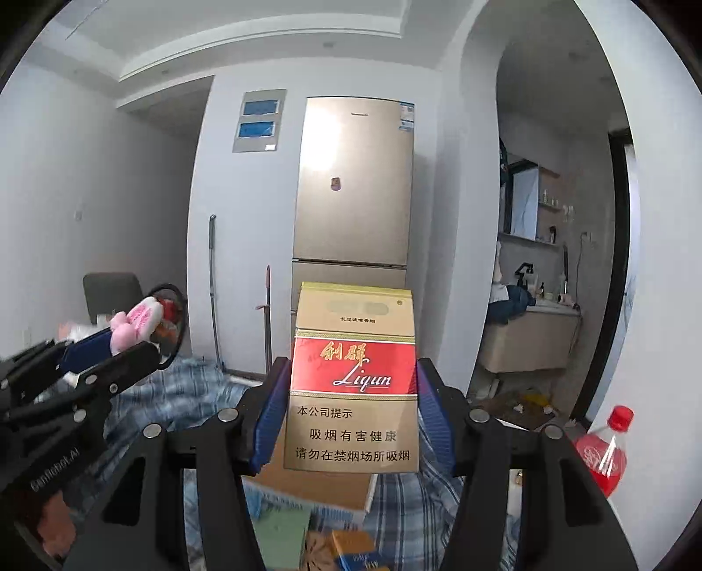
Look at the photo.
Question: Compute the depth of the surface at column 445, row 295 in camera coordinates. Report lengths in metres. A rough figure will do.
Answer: I'd say 1.38 m.

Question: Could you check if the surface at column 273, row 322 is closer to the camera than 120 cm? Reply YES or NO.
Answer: NO

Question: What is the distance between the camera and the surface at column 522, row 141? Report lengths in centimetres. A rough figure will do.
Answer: The camera is 150 cm from the surface at column 522, row 141.

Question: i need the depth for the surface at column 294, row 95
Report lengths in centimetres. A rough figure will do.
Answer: The depth is 148 cm.

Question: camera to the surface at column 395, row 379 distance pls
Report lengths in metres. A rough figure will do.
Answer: It's 0.11 m away.

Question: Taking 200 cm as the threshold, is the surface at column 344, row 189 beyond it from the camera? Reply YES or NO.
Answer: NO

